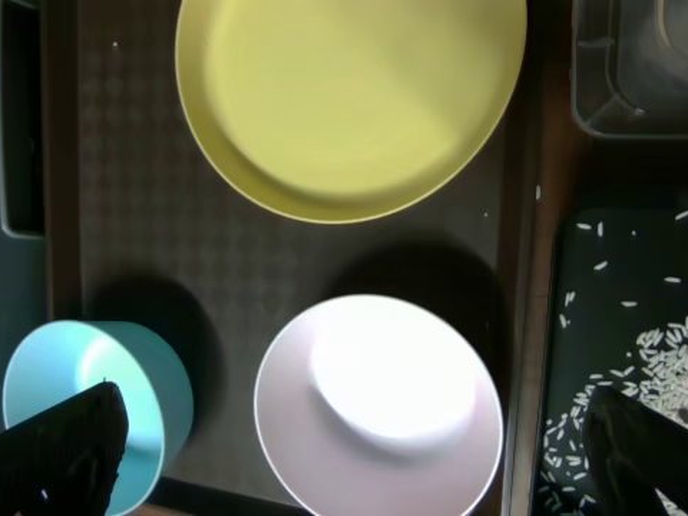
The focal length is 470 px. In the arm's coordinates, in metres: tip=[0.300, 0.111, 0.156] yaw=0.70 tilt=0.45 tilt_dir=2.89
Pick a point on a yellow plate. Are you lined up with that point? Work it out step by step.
Yellow plate: pixel (347, 92)
Where the gripper would land: (424, 313)
Gap right in the image ≈ -0.047 m
Gap up in the image ≈ 0.114 m
Image right, in the arm's axes = (cos(yaw), sin(yaw)) = (cos(0.70), sin(0.70)) = (0.765, 0.644)
Image up, in the arm's axes = (-sin(yaw), cos(yaw)) = (-0.644, 0.765)
Move = gap right × image right + gap up × image up = -0.047 × (0.765, 0.644) + 0.114 × (-0.644, 0.765) = (-0.109, 0.057) m
Target = tip + move = (0.300, 0.111) + (-0.109, 0.057) = (0.191, 0.168) m
Length of the move = √((-0.109)² + 0.057²) = 0.123 m
Lined up (within 0.02 m)? 0.123 ≥ 0.02, so no
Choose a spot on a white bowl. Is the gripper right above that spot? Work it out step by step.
White bowl: pixel (363, 341)
Where the gripper would land: (424, 313)
Gap right in the image ≈ -0.038 m
Gap up in the image ≈ -0.023 m
Image right, in the arm's axes = (cos(yaw), sin(yaw)) = (cos(0.70), sin(0.70)) = (0.765, 0.644)
Image up, in the arm's axes = (-sin(yaw), cos(yaw)) = (-0.644, 0.765)
Move = gap right × image right + gap up × image up = -0.038 × (0.765, 0.644) + (-0.023) × (-0.644, 0.765) = (-0.014, -0.042) m
Target = tip + move = (0.300, 0.111) + (-0.014, -0.042) = (0.286, 0.069) m
Length of the move = √((-0.014)² + (-0.042)²) = 0.044 m
Lined up (within 0.02 m)? 0.044 ≥ 0.02, so no
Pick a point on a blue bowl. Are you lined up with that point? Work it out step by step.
Blue bowl: pixel (73, 353)
Where the gripper would land: (424, 313)
Gap right in the image ≈ -0.231 m
Gap up in the image ≈ -0.043 m
Image right, in the arm's axes = (cos(yaw), sin(yaw)) = (cos(0.70), sin(0.70)) = (0.765, 0.644)
Image up, in the arm's axes = (-sin(yaw), cos(yaw)) = (-0.644, 0.765)
Move = gap right × image right + gap up × image up = -0.231 × (0.765, 0.644) + (-0.043) × (-0.644, 0.765) = (-0.149, -0.182) m
Target = tip + move = (0.300, 0.111) + (-0.149, -0.182) = (0.151, -0.071) m
Length of the move = √((-0.149)² + (-0.182)²) = 0.235 m
Lined up (within 0.02 m)? 0.235 ≥ 0.02, so no
